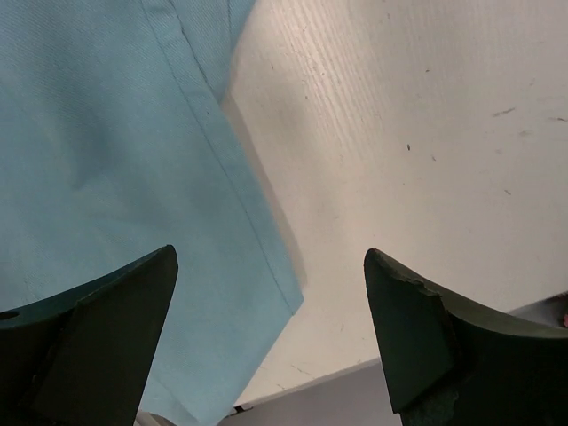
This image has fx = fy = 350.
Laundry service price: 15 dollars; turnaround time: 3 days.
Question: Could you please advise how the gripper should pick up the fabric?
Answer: Pinch a raised fold or a loose edge gently and lift it slowly.

Question: Compute the norm of the vector from the spot @ (106, 160) to the spot at pixel (74, 346). Reply in plain English.
Answer: From the spot @ (106, 160) to the spot at pixel (74, 346) it is 7.6 inches.

Question: How far does the camera sit from the spot at pixel (131, 257)? Reply in plain English.
Answer: In camera coordinates, the spot at pixel (131, 257) has a depth of 10.8 inches.

Question: Between the spot at pixel (74, 346) and the spot @ (106, 160), which is at greater depth? Reply in plain English.
Answer: Between the spot at pixel (74, 346) and the spot @ (106, 160), the greater distance from the camera belongs to the spot @ (106, 160).

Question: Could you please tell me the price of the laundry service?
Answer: 15 dollars

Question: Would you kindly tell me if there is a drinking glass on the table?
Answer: No, there isn't.

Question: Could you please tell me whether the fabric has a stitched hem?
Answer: Yes, it does.

